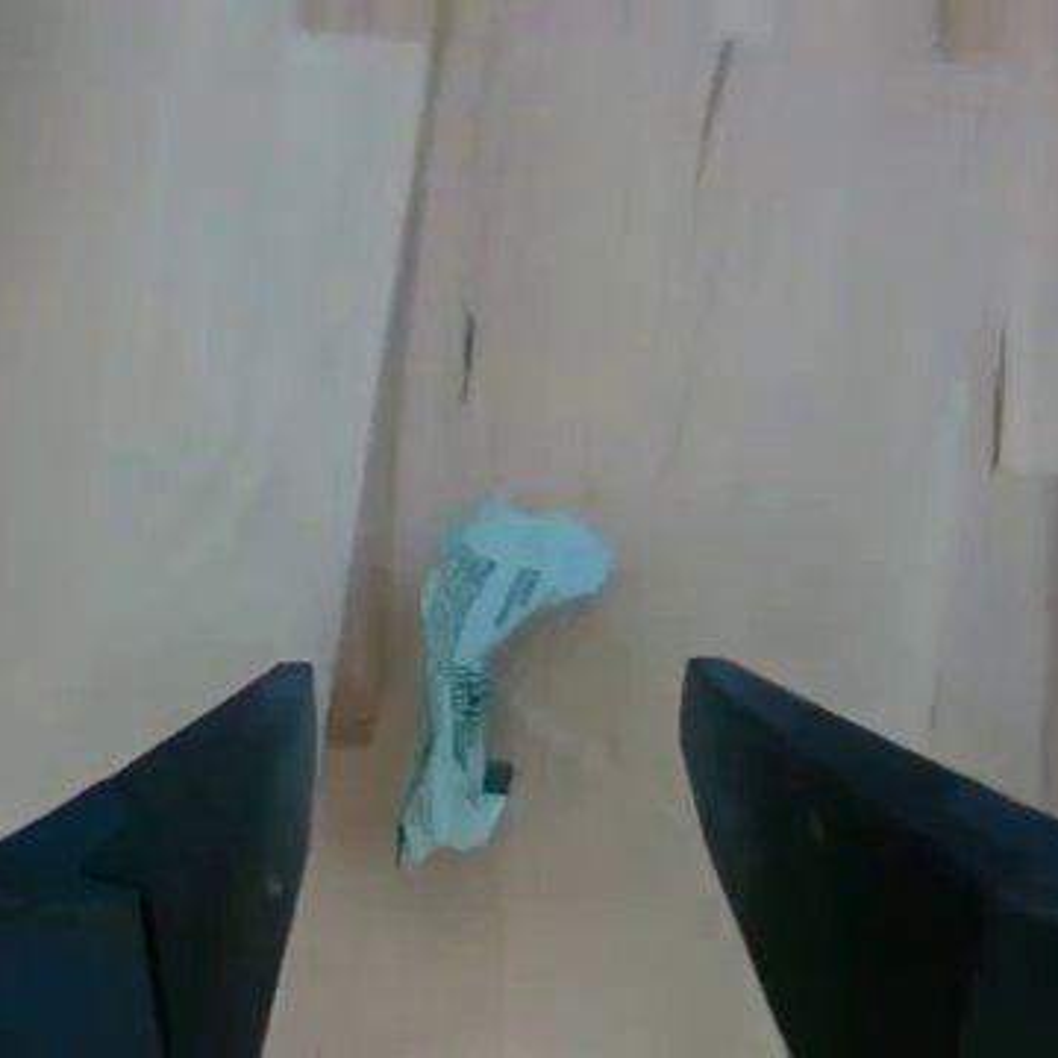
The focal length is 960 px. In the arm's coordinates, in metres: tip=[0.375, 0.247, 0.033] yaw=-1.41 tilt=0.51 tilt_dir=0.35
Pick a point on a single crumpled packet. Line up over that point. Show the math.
Single crumpled packet: at (477, 680)
Going straight down, the gripper lands at: (513, 701)
Error right in the picture: about -0.005 m
Error up in the picture: about 0.003 m
Picture right, in the arm's axes = (cos(yaw), sin(yaw)) = (cos(-1.41), sin(-1.41)) = (0.160, -0.987)
Picture up, in the arm's axes = (-sin(yaw), cos(yaw)) = (0.987, 0.160)
Move = error right * picture right + error up * picture up = -0.005 * (0.160, -0.987) + 0.003 * (0.987, 0.160) = (0.002, 0.005) m
Goal = tip + move = (0.375, 0.247) + (0.002, 0.005) = (0.377, 0.252) m
Length of the move = sqrt(0.002^2 + 0.005^2) = 0.005 m
Lined up to begin with (within 0.02 m)? 0.005 < 0.02, so yes
